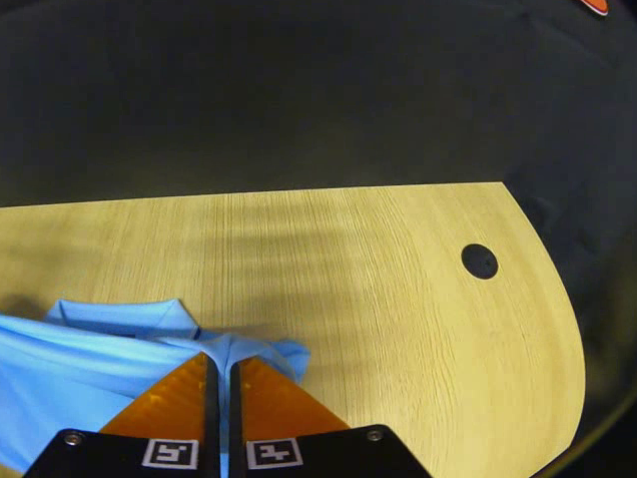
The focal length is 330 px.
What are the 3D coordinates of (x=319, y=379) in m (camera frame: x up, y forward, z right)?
(-0.131, 0.246, 0.009)

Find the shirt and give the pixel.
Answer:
(25, 376)

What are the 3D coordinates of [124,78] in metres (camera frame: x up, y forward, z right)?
(0.140, 0.180, -0.138)

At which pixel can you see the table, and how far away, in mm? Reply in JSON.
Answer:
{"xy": [376, 286], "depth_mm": 315}

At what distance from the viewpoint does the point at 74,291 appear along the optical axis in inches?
10.08

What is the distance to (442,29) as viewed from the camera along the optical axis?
0.18m

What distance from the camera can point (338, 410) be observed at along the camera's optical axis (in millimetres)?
229

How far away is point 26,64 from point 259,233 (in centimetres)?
29.8

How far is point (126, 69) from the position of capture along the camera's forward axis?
17.4cm

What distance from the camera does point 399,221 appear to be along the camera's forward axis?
1.226 ft

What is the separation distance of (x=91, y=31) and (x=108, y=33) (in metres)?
0.01

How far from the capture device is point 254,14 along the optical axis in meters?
0.16

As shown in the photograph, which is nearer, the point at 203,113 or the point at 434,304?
the point at 203,113

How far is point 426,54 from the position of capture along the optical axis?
0.666 ft

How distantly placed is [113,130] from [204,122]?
0.09 meters

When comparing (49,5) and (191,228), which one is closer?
(49,5)

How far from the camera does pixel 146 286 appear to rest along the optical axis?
27.9cm

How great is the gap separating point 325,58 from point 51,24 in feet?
0.68

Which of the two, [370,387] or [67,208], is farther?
[67,208]
